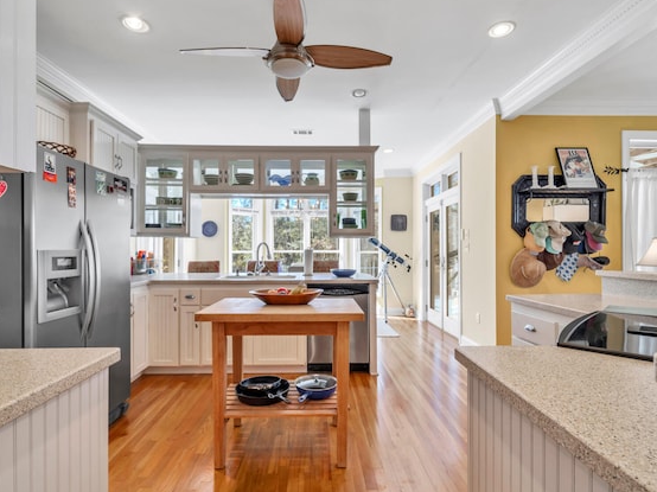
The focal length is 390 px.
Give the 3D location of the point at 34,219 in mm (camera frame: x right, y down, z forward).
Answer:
(-1486, -132, 1985)

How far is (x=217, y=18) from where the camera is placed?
8.50 feet

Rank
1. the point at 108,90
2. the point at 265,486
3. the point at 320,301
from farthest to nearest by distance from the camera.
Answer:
the point at 108,90 → the point at 320,301 → the point at 265,486

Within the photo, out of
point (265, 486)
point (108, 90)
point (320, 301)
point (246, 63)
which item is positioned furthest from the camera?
point (108, 90)

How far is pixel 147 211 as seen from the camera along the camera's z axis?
4240mm

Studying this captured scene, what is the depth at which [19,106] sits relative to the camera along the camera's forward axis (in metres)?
0.95

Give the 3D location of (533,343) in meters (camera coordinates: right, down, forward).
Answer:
(1.12, 0.53, 2.11)

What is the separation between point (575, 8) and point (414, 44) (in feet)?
3.36

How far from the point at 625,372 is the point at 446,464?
149 centimetres

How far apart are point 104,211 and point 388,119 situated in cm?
319

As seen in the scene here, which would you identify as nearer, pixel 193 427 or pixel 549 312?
pixel 549 312

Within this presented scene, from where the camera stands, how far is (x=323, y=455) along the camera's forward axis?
2.21m

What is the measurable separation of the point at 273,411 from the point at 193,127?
152 inches

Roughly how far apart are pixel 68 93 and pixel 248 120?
174 cm

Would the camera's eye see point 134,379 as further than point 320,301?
Yes

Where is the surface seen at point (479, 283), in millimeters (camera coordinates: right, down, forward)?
(1699, 427, 4320)

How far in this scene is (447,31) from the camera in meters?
2.70

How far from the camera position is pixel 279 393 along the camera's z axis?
2.27m

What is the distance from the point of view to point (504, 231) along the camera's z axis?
3.91 metres

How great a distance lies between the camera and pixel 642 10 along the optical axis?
2.27 m

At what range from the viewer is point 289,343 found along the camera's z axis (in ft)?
11.8

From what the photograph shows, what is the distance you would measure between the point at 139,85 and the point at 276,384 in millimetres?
3027

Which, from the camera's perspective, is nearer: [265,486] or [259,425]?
[265,486]
